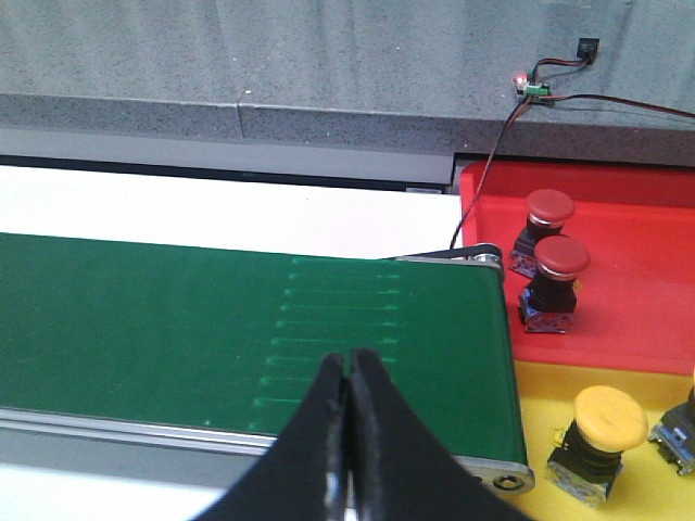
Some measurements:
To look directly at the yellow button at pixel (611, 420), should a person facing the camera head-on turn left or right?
left
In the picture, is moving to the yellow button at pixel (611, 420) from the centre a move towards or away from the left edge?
away from
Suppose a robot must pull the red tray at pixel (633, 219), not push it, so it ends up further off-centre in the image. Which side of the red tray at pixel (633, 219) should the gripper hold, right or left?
right
